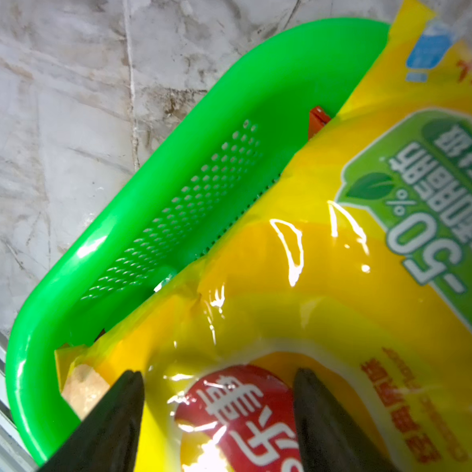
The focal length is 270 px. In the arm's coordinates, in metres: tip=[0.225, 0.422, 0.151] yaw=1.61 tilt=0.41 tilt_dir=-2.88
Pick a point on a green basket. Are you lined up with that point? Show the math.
Green basket: pixel (222, 157)
Where the gripper would land: (220, 383)
Error right in the picture ≈ -0.004 m
Error up in the picture ≈ 0.081 m
Picture right, in the arm's axes = (cos(yaw), sin(yaw)) = (cos(1.61), sin(1.61)) = (-0.039, 0.999)
Picture up, in the arm's axes = (-sin(yaw), cos(yaw)) = (-0.999, -0.039)
Move = error right × picture right + error up × picture up = -0.004 × (-0.039, 0.999) + 0.081 × (-0.999, -0.039) = (-0.081, -0.007) m
Goal = tip + move = (0.225, 0.422) + (-0.081, -0.007) = (0.144, 0.415) m
Length of the move = √((-0.081)² + (-0.007)²) = 0.081 m
Lined up (within 0.02 m)? 0.081 ≥ 0.02, so no
